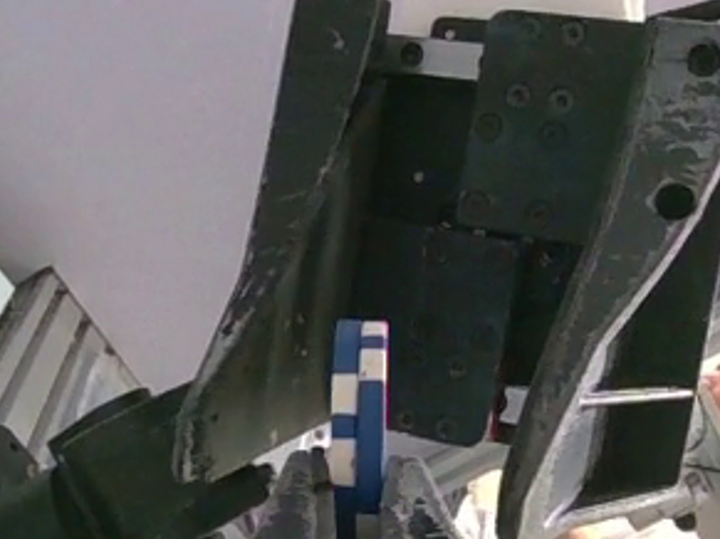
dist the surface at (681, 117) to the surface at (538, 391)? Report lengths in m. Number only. 0.070
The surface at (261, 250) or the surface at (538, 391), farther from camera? surface at (261, 250)
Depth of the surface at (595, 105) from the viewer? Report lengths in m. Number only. 0.237
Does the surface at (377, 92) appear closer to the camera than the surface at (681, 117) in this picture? No
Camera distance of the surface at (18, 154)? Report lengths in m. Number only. 0.761
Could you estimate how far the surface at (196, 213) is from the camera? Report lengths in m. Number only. 0.789
